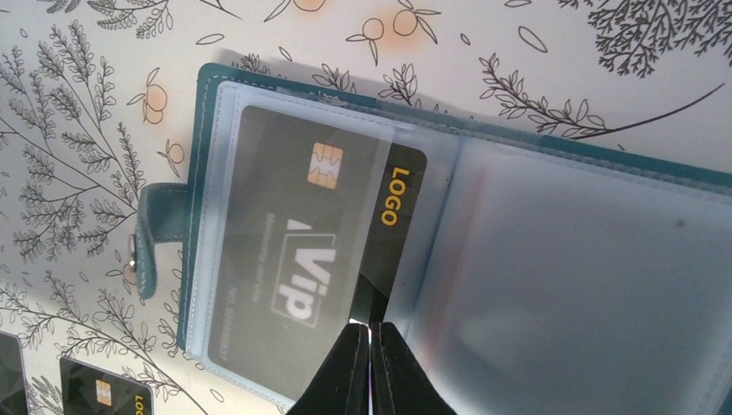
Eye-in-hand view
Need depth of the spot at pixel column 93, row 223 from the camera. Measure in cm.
14.9 cm
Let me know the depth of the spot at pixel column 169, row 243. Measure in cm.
13.8 cm
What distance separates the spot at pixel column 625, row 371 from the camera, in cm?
7.9 cm
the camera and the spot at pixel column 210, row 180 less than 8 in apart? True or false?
true
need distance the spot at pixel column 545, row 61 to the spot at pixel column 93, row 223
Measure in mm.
171 mm
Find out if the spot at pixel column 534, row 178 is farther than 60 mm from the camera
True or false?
true
